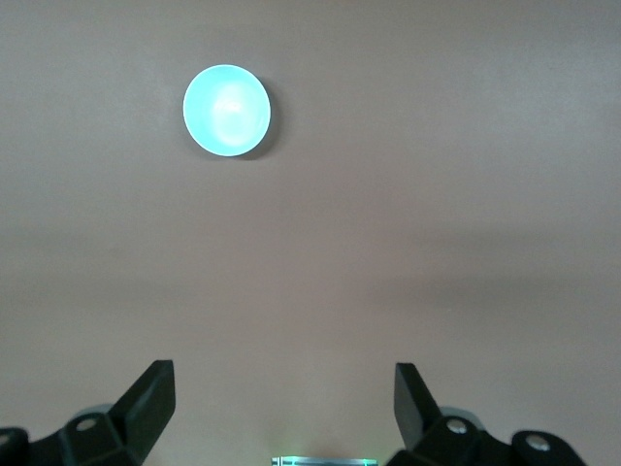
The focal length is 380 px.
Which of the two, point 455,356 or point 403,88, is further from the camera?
point 455,356

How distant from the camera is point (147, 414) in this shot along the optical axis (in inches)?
4.94

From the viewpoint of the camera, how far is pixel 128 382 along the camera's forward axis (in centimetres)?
66.3

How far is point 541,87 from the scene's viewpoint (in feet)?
1.754

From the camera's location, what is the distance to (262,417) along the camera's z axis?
67.2 centimetres

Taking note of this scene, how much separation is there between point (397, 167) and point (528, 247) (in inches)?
9.67

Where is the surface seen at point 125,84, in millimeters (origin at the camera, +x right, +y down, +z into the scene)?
(-276, -220, 548)

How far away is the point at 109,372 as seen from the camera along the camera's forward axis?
659 millimetres

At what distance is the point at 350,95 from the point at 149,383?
0.499 meters

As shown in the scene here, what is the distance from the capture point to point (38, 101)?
556 mm

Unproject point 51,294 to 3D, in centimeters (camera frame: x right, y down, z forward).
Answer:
(-44.0, 10.1, 62.7)

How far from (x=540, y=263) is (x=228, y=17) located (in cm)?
60.0

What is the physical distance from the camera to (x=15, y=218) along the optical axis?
1.964 ft

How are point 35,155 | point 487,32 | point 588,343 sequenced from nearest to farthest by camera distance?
point 487,32 → point 35,155 → point 588,343

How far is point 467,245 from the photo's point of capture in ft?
1.936

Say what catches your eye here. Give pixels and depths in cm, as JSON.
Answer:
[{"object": "blue bowl", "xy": [228, 109], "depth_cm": 54.3}]

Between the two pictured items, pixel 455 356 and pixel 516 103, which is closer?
pixel 516 103

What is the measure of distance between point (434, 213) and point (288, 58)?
1.032ft
